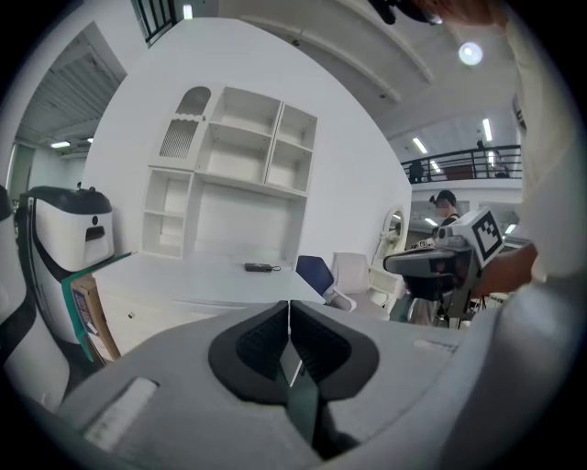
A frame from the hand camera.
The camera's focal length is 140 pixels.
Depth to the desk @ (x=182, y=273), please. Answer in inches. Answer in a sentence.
Along the camera's viewing axis, the desk @ (x=182, y=273) is 21.6 in out.

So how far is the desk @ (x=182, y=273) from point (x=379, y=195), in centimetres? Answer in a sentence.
The distance separating the desk @ (x=182, y=273) and point (x=379, y=195) is roughly 198.8 cm.

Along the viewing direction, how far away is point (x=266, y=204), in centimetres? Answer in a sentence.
In this image, the depth of point (x=266, y=204) is roughly 104.3 cm.

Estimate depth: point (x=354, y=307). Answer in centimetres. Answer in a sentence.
The camera sees point (x=354, y=307) at a depth of 95.1 cm.

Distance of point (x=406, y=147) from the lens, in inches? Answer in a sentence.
Point (x=406, y=147) lies at roughly 140.4 in from the camera.

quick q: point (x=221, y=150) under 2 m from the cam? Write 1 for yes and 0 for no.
1

